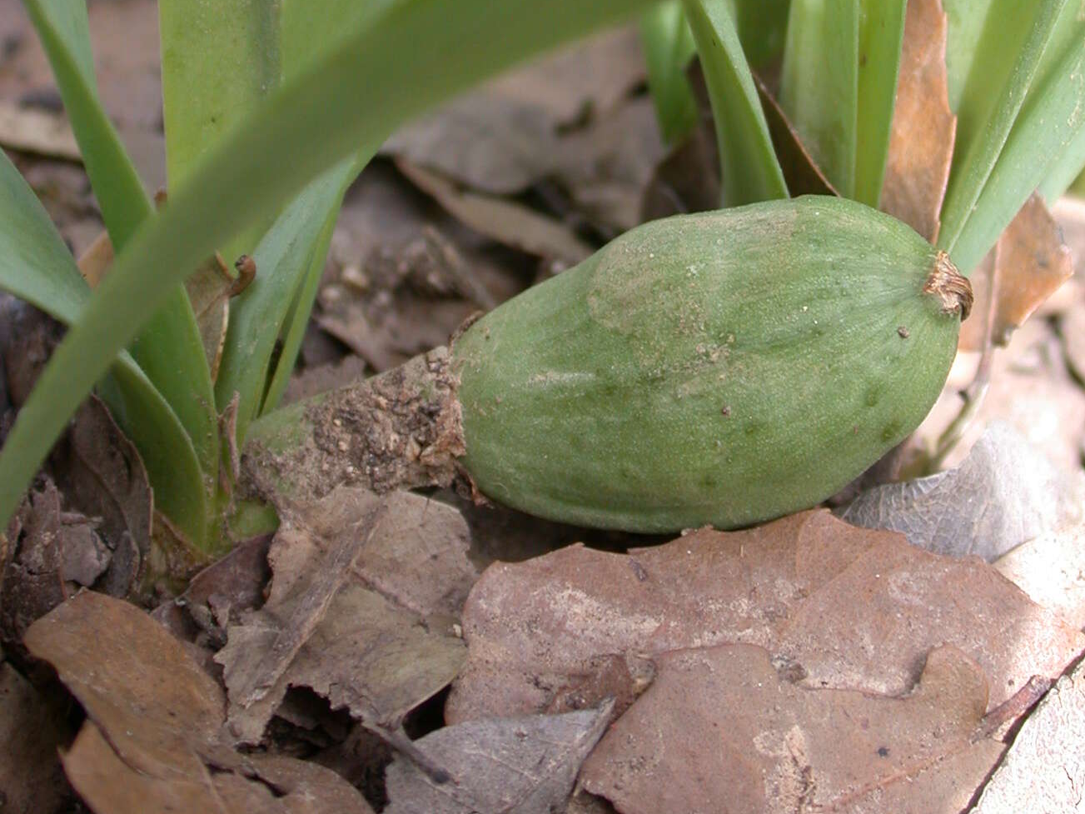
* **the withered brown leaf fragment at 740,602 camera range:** 8 in
